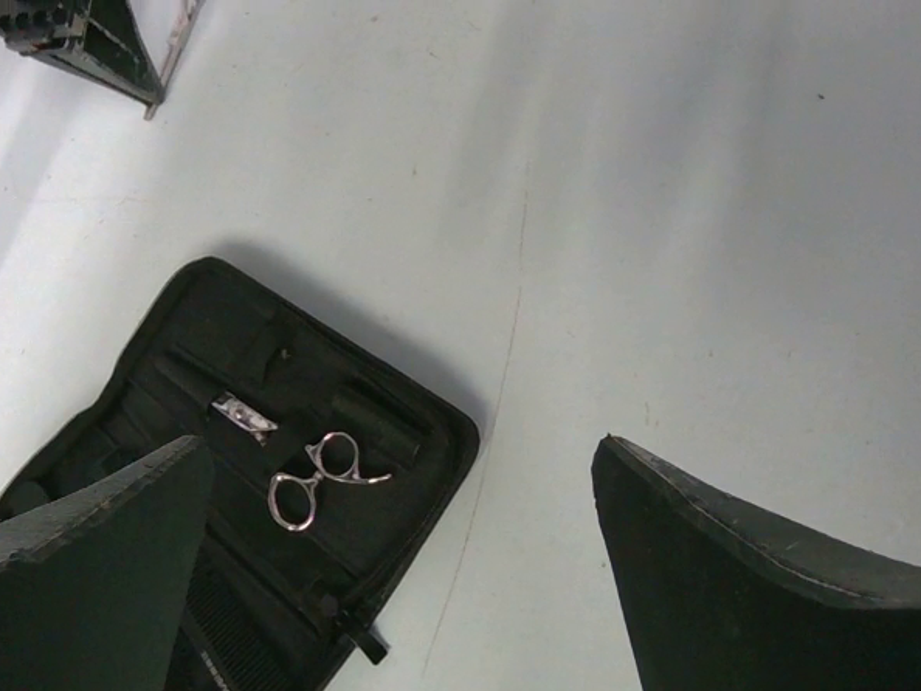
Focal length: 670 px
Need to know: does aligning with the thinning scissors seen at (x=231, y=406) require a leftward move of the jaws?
yes

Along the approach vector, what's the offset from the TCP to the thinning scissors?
around 5.3 in

